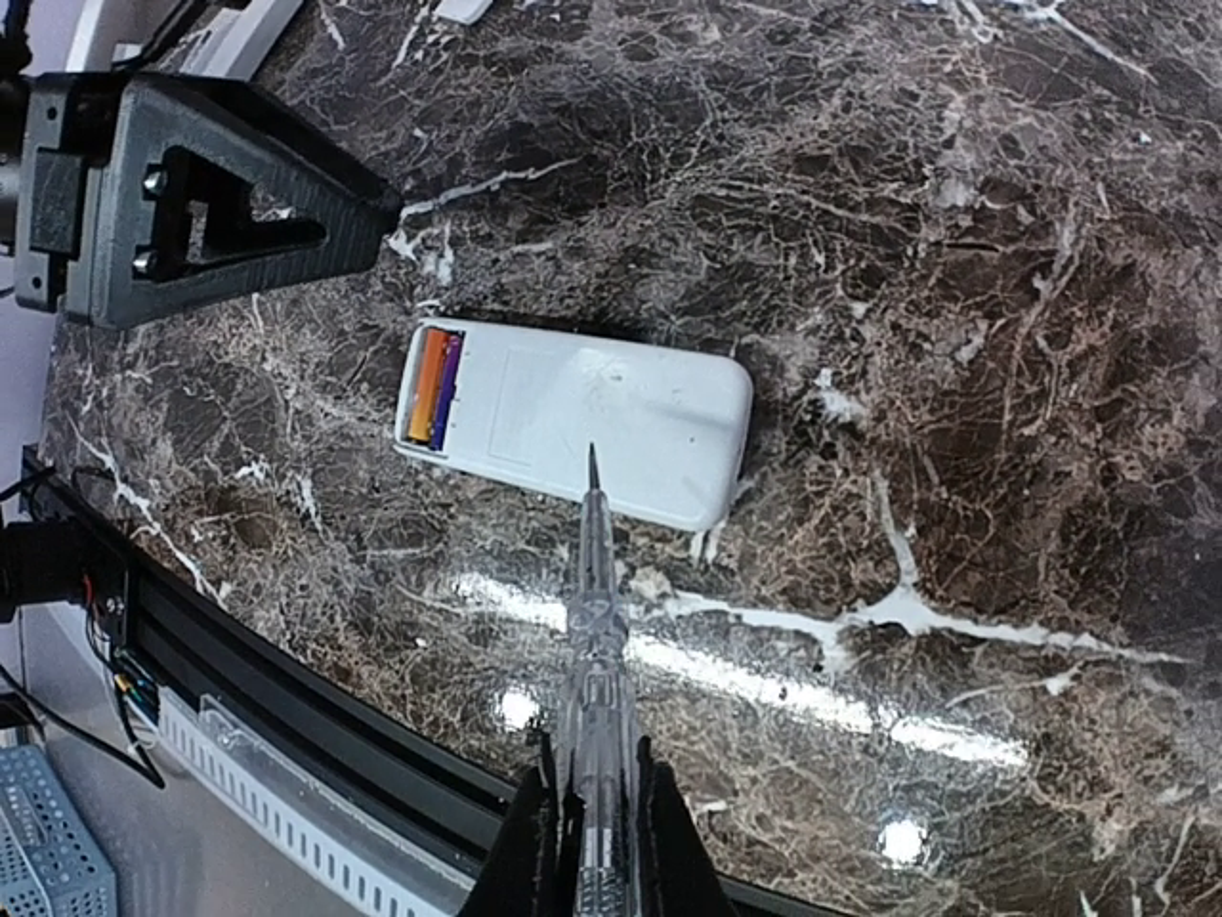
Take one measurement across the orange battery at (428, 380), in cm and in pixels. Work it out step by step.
Real size ≈ 4.4 cm
Opposite edges: (417, 442), (438, 329)
Size in pixels = √((438 − 417)² + (442 − 329)²) = 115 px
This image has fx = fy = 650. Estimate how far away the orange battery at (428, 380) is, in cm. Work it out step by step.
Depth = focal length × real size / size in pixels = 650 × 4.4 / 115 = 24.9 cm
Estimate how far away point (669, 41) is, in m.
0.217
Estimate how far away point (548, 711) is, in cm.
23.1
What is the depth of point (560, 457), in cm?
21.0
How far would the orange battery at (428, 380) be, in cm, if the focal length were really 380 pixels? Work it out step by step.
Depth = focal length × real size / size in pixels = 380 × 4.4 / 115 = 14.5 cm
